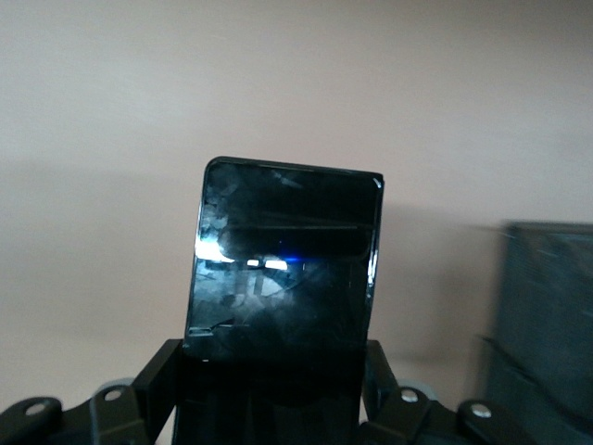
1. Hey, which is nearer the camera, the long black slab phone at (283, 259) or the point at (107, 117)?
Comparing the long black slab phone at (283, 259) with the point at (107, 117), the nearer to the camera is the long black slab phone at (283, 259).
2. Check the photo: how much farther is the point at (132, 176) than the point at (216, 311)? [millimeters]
Measured from the camera, the point at (132, 176) sits behind the point at (216, 311) by 216 mm.
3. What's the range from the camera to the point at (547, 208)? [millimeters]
The z-distance from the camera to the point at (547, 208) is 388 mm.
